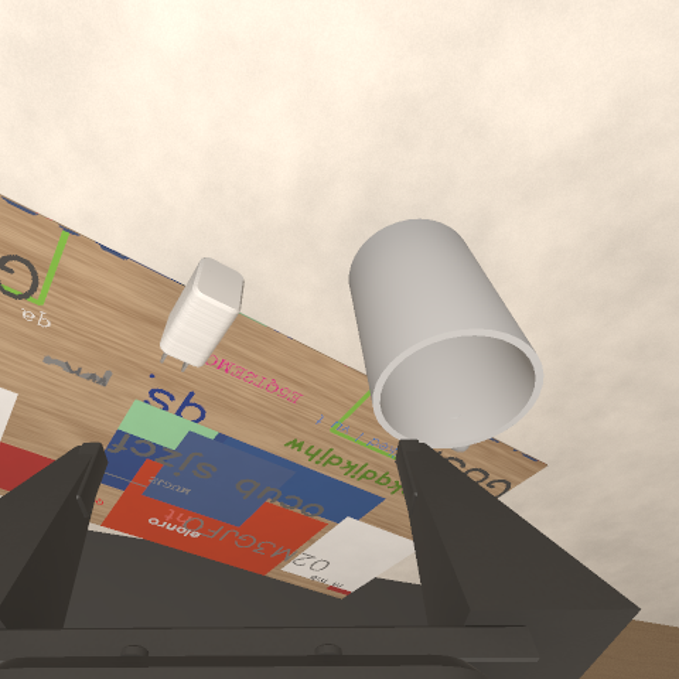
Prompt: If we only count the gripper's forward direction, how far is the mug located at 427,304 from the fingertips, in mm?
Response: About 66 millimetres along the axis.

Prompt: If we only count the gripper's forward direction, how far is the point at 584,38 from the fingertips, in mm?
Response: About 136 millimetres along the axis.

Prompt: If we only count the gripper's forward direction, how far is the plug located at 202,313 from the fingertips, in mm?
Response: About 103 millimetres along the axis.

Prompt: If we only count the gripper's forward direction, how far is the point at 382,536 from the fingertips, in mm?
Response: About 149 millimetres along the axis.

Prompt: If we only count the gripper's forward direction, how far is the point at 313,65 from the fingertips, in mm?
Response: About 138 millimetres along the axis.

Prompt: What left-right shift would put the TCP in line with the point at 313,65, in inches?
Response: Should be 0.9 inches to the right.

